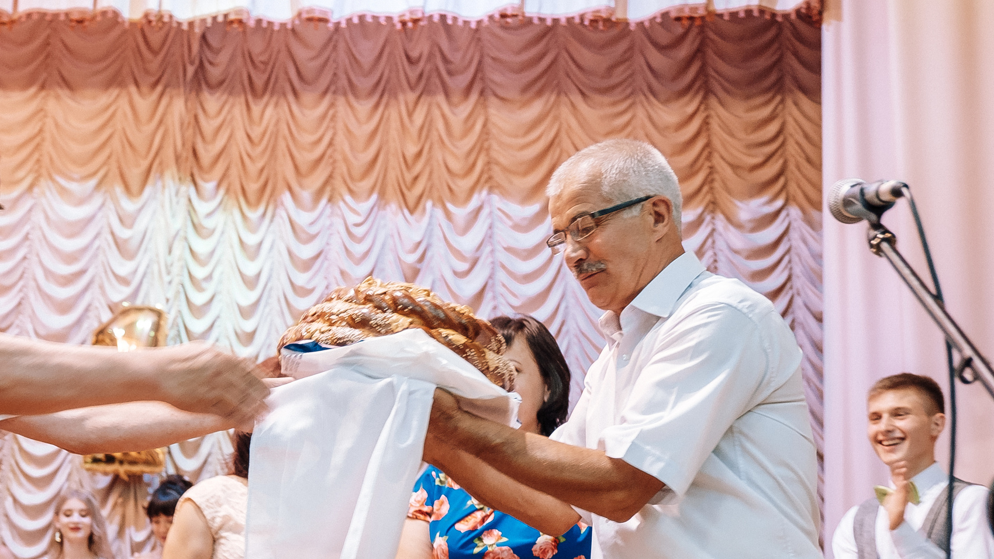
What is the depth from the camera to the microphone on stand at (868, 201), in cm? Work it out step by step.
Opposite edges: (827, 197), (908, 197)
Real size parallel to the image plane ≈ 8.9 cm
Size in the image = 908 - 827 = 81 px
Focal length ≈ 1330 px
Depth = focal length × real size / size in the image = 1330 × 8.9 / 81 = 146.1 cm
